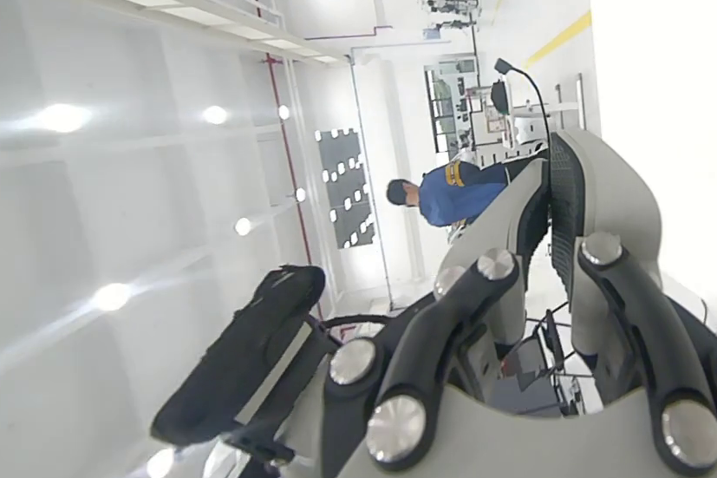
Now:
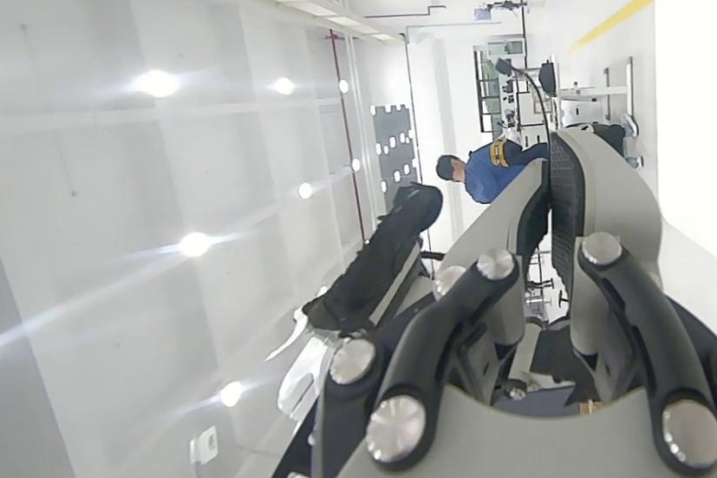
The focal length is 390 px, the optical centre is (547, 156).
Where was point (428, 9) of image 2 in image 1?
[374, 29]
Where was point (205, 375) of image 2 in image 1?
[127, 446]
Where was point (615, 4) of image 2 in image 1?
[561, 23]
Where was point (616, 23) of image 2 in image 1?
[564, 41]
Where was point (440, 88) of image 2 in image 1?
[391, 110]
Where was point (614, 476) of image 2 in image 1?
on the gripper
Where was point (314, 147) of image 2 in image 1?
[251, 179]
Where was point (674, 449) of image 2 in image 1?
on the gripper
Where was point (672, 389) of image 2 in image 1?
on the gripper
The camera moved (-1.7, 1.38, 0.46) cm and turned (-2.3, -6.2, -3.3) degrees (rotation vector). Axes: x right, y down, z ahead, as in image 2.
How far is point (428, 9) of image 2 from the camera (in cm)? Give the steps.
Same point in image 1: (374, 29)
Lens distortion: small
Without the rotation = (374, 29) rotated by (2.3, 6.2, 3.3) degrees = (428, 9)
Disparity in x = 428 − 428 = 0 px, too small to triangulate
Depth ≈ 715.9 cm
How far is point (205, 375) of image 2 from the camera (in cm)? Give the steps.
Same point in image 1: (127, 446)
Lens distortion: small
Without the rotation = (127, 446) rotated by (2.3, 6.2, 3.3) degrees = (205, 375)
Disparity in x = 205 − 205 = 0 px, too small to triangulate
Depth ≈ 439.2 cm
